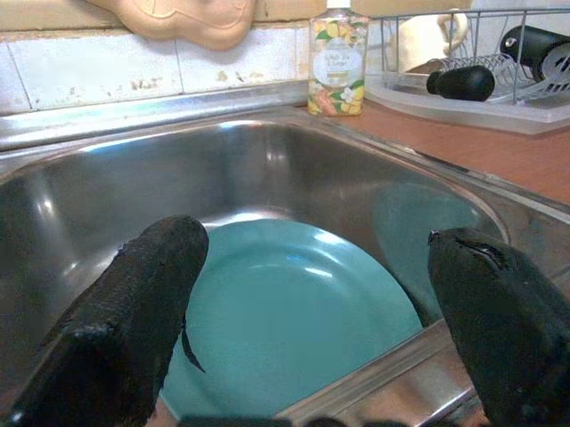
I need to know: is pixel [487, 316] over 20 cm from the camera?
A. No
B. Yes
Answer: A.
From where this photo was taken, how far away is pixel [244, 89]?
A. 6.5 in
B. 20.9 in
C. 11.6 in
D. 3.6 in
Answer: B.
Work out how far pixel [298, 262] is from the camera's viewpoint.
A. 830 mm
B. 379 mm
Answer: B.
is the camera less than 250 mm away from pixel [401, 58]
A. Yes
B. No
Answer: B.
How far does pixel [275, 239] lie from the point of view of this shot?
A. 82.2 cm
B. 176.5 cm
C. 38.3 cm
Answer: C.
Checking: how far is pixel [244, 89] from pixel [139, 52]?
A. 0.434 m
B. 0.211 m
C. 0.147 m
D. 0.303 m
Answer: C.
